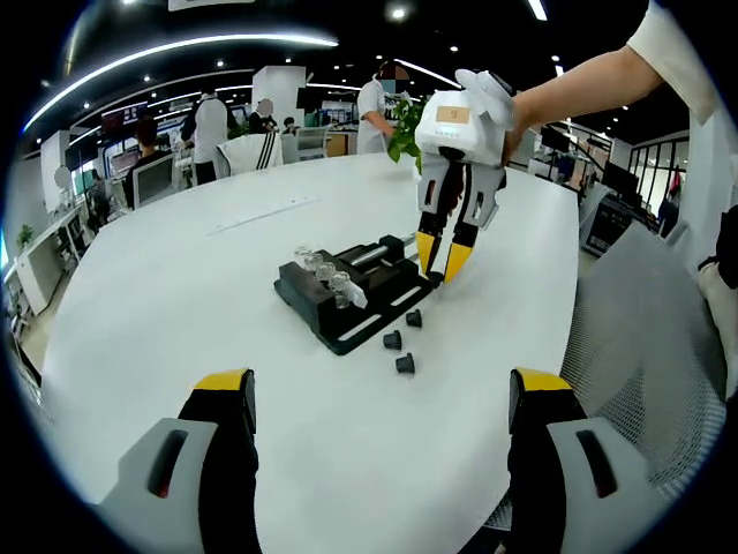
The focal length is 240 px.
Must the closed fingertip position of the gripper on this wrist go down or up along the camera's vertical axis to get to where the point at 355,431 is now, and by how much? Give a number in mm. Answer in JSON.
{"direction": "down", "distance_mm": 64}

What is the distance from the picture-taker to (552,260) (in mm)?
399

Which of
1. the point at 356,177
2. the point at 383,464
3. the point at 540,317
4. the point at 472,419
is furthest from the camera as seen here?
the point at 356,177

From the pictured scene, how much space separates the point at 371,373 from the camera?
0.20 meters

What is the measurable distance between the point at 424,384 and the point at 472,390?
0.04m

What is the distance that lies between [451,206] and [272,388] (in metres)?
0.25

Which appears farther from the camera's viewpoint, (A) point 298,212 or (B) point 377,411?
(A) point 298,212

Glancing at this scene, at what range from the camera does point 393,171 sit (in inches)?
37.21

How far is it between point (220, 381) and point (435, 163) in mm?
245

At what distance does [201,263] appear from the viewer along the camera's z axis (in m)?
0.33

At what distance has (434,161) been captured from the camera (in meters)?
0.22

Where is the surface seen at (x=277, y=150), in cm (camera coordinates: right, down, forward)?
(-48.2, -56.6, 101.4)

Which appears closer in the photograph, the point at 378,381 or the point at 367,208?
the point at 378,381

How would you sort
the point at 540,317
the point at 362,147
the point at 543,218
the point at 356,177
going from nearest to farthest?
1. the point at 540,317
2. the point at 543,218
3. the point at 356,177
4. the point at 362,147

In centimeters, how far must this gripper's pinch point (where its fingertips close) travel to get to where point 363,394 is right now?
8.2

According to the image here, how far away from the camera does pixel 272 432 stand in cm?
14.3

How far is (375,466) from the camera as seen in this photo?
0.13 meters

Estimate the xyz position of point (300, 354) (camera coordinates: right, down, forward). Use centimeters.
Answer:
(-7.2, 8.2, 21.2)

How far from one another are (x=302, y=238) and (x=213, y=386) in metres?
0.35

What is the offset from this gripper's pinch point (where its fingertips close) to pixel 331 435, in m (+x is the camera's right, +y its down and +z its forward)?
(-0.037, 0.066, 0.033)

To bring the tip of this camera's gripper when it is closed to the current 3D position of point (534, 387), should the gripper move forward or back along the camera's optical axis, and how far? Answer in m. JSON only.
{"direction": "back", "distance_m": 0.039}

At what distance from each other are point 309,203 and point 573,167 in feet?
18.72

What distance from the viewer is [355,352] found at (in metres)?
0.22

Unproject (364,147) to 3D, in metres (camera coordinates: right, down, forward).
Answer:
(-0.089, -0.878, 1.627)

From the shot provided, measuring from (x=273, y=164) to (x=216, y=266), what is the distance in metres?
0.88

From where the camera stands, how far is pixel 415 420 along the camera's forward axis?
162 millimetres

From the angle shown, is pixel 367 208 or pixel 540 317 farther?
pixel 367 208
